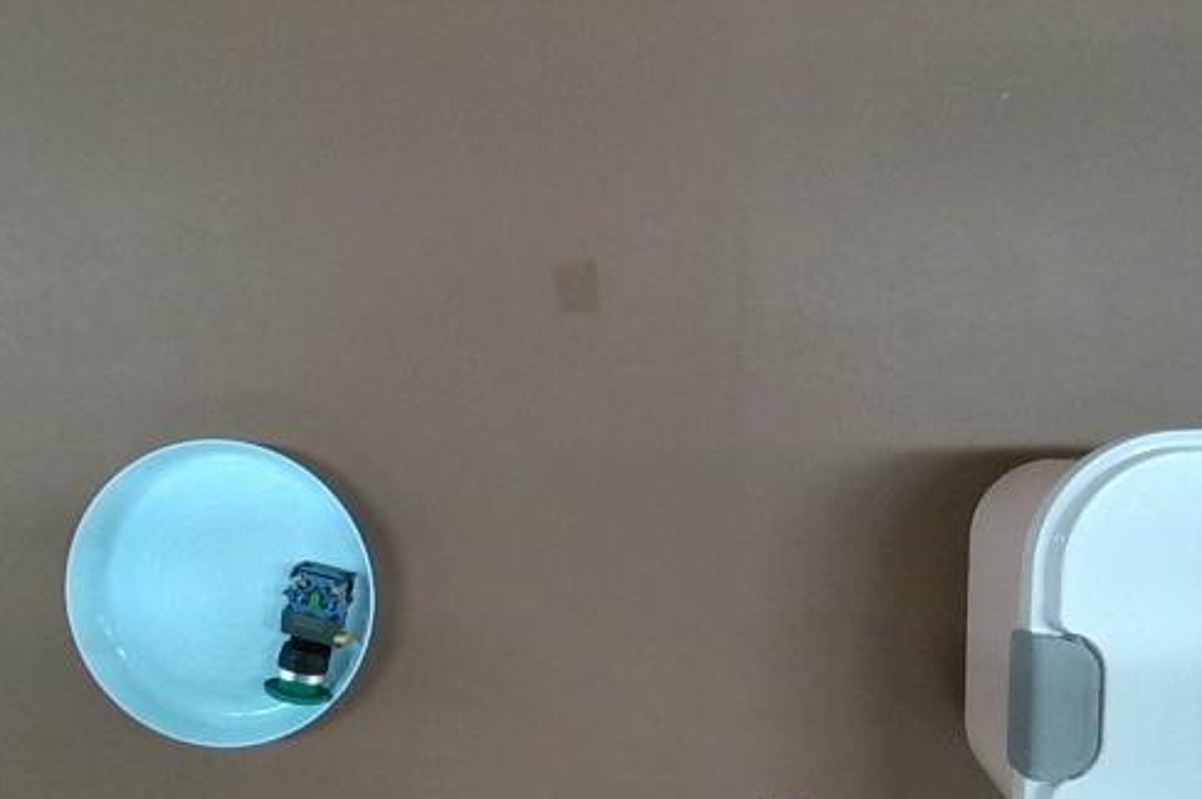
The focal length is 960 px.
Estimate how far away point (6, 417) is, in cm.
57.4
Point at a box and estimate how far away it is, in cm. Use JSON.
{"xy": [1178, 701], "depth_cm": 40.9}
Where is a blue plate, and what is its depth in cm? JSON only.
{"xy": [154, 605], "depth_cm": 57.9}
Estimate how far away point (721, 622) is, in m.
0.569
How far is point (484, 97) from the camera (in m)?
0.547
